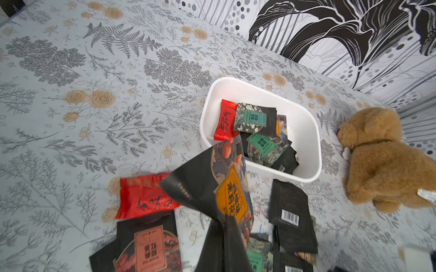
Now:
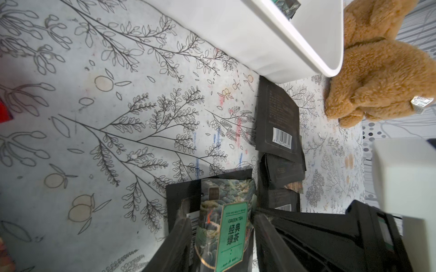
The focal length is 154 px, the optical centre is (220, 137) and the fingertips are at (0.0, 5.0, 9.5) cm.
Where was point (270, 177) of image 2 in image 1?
[280, 243]
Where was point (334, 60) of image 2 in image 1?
[314, 171]
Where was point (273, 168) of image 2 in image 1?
[282, 237]
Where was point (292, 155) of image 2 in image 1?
[299, 230]
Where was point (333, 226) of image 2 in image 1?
out of view
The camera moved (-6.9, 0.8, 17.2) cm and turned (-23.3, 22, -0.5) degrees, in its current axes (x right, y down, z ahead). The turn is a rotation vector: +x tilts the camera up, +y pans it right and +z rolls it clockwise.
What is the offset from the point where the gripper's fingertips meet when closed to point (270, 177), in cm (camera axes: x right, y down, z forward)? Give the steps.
Match in image 1: (280, 243)
Lens distortion: small
Without the rotation = (280, 243) rotated by (23.3, -22, 0.5) degrees = (213, 164)
Shift in x = 213 - 270 = -57 px
Pixels from centre = 213 - 220 = -7 px
Depth = (focal length * move right - pixels from centre * move ahead) / shift = (154 * (-6.9) - (-7) * 17.2) / (-57) = (-1062.6 - (-120.4)) / (-57) = -942.2 / (-57) = 16.5 cm
Right of the camera: about 5.4 cm
Down from the camera: about 4.0 cm
From the fingertips = (right, down, depth) - fingertips = (5.4, 4.0, 16.5) - (0.0, 5.0, 9.5) = (5.4, -1.0, 7.0) cm
Between the fingers? no
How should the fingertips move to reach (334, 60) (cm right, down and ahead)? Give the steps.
Match in image 1: (314, 171)
Lens distortion: small
Without the rotation = (314, 171) rotated by (23.3, -22, 0.5) degrees = (245, 107)
Shift in x = 245 - 334 = -89 px
Pixels from centre = 245 - 220 = 25 px
Depth = (focal length * move right - pixels from centre * move ahead) / shift = (154 * (-6.9) - 25 * 17.2) / (-89) = (-1062.6 - 430) / (-89) = -1492.6 / (-89) = 16.8 cm
Right of the camera: about 12.5 cm
Down from the camera: about -7.8 cm
From the fingertips = (right, down, depth) - fingertips = (12.5, -7.8, 16.8) - (0.0, 5.0, 9.5) = (12.5, -12.8, 7.3) cm
Between the fingers? no
